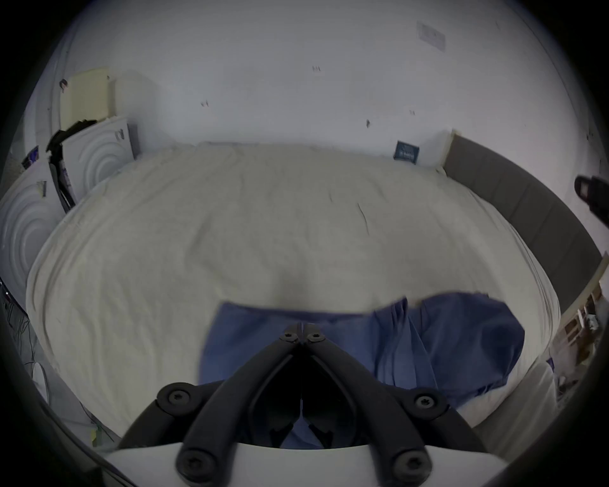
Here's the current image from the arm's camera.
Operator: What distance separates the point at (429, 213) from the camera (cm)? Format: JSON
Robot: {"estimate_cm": 42.2}
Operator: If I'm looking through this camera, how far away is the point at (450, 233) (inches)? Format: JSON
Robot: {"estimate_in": 14.5}
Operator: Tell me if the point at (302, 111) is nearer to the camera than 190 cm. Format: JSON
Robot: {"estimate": true}
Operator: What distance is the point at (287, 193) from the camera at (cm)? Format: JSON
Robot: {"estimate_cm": 40.1}
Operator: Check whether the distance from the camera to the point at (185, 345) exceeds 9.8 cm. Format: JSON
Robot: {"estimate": true}
